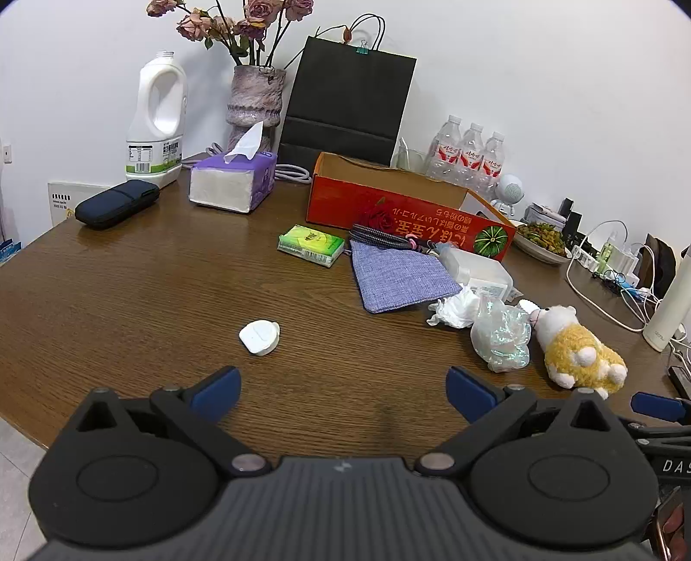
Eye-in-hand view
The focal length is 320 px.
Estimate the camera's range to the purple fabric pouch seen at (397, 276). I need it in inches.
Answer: 13.2 inches
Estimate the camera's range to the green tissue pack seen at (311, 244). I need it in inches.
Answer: 14.0 inches
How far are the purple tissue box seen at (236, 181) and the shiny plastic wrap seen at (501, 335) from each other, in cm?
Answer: 37.9 centimeters
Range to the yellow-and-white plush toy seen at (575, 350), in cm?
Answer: 24.3 centimeters
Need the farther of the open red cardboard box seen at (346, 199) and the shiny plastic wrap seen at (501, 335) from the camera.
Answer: the open red cardboard box
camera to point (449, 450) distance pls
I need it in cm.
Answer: 6.4 centimeters
